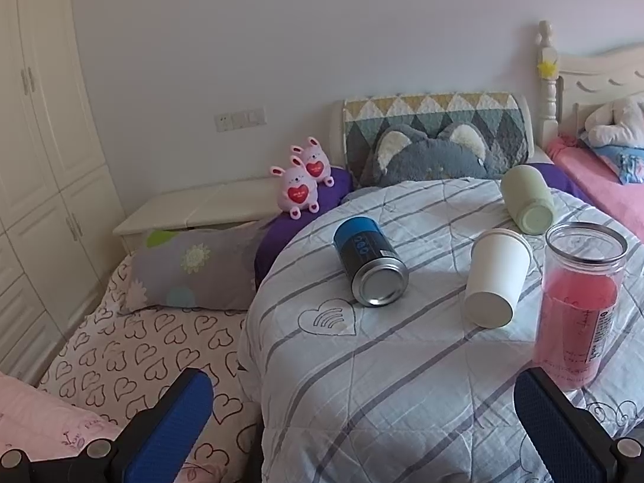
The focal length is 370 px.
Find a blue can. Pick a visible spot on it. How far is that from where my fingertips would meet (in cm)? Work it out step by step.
Where the fingertips would meet: pixel (360, 361), depth ~ 13.1 cm
Blue can: pixel (369, 261), depth ~ 37.8 cm
Ahead = object depth - fingertip depth = 37.8 - 13.1 = 24.7 cm
Right of the fingertips ~ 1.0 cm
Down from the fingertips ~ -3.9 cm
Distance = sqrt(ahead**2 + right**2 + down**2) = sqrt(24.7**2 + 1.0**2 + (-3.9)**2) = 25.0 cm
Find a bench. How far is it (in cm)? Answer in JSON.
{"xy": [429, 379], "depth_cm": 30.9}
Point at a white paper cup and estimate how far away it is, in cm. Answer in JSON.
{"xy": [497, 278], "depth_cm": 33.7}
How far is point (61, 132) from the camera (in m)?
1.303
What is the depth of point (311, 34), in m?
1.225
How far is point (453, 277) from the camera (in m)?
0.429
